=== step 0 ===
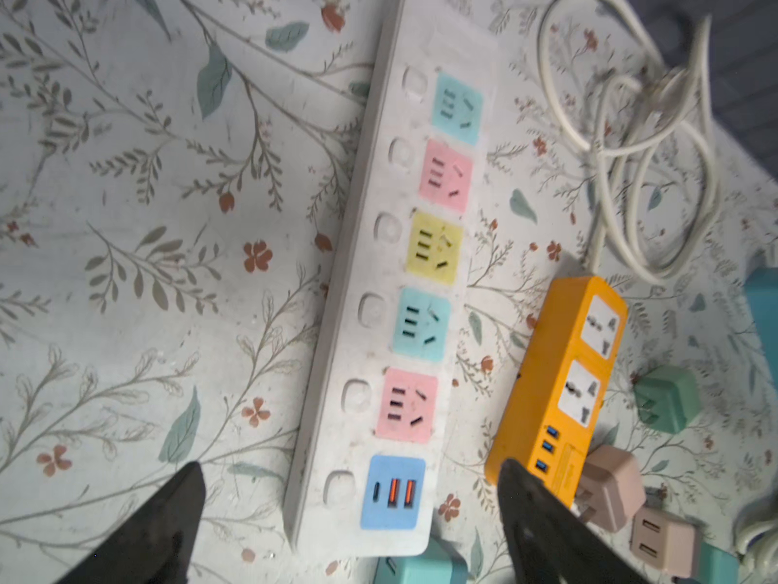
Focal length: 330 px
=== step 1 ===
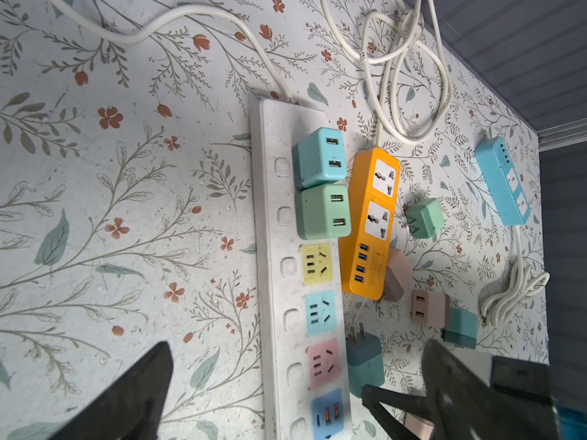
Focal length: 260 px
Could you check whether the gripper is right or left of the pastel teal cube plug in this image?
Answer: left
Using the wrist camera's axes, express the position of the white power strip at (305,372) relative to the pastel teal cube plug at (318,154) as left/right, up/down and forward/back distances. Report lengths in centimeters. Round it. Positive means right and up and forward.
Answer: (-1, -17, +2)
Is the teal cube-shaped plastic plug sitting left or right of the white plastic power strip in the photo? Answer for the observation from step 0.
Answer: right
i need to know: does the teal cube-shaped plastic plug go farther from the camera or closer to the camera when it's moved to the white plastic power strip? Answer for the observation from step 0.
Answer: closer
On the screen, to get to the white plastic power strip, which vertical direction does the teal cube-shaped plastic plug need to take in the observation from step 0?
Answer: down
